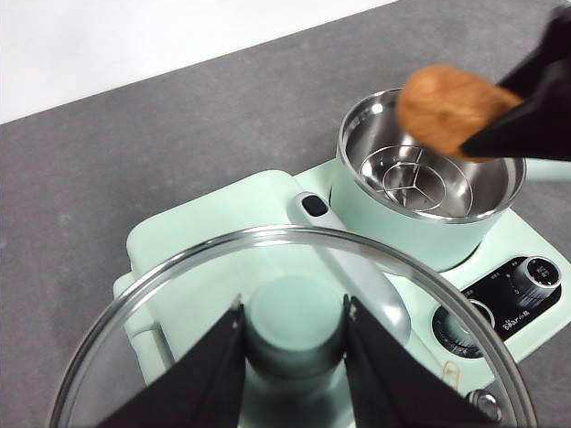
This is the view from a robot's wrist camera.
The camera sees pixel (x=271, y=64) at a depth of 25.9 inches.
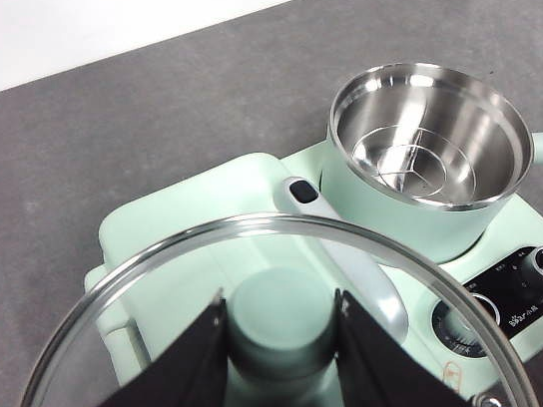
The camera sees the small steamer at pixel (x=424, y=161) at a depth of 16.5 inches.
